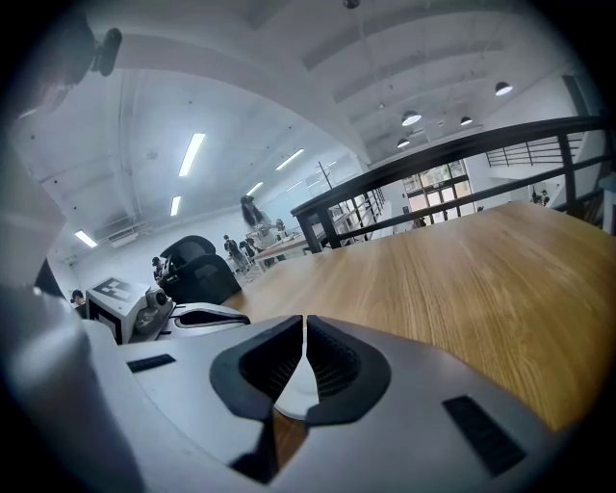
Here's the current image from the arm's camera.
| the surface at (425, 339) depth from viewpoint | 0.14 m |
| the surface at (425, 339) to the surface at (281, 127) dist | 5.10 m |
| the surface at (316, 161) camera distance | 4.94 m |
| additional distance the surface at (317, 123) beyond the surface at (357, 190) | 1.20 m |
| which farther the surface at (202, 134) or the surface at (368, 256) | The surface at (202, 134) |
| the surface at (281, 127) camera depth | 3.61 m |
